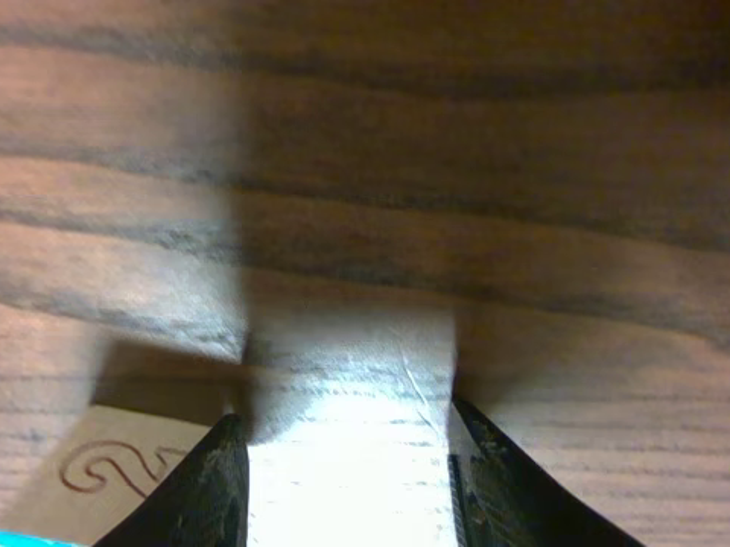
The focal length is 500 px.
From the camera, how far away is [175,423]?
0.096 m

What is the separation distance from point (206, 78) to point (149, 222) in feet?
0.085

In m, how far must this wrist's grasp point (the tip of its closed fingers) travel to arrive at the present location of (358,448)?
0.007

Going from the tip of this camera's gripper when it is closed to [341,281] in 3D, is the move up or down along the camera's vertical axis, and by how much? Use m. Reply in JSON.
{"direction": "up", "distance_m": 0.033}

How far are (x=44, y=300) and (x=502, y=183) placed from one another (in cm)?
8.4

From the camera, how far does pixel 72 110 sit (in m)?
0.075

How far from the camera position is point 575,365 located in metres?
0.092

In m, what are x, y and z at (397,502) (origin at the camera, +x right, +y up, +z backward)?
(0.007, -0.048, -0.104)

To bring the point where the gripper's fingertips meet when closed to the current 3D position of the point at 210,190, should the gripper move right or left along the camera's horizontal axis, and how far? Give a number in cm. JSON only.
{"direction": "left", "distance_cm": 1.9}

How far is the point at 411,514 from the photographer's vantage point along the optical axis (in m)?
0.106

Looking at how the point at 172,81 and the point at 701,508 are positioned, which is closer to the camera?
the point at 172,81

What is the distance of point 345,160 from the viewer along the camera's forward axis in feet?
0.257

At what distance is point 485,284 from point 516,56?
3.6 centimetres

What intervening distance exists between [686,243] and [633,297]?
0.012 m

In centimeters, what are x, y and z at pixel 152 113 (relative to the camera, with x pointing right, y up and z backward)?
(-3.4, 2.5, -7.6)

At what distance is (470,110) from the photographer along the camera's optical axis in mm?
75

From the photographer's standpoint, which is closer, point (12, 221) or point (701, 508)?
point (12, 221)

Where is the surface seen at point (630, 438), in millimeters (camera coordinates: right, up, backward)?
(51, -32, -97)

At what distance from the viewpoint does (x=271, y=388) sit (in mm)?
94

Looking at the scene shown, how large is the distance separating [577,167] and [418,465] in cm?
6.4

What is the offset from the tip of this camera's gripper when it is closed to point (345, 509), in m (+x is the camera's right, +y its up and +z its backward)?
(0.002, -0.016, -0.011)

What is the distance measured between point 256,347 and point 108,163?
0.041 m

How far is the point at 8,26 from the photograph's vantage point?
2.79 inches

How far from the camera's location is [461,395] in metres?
0.094
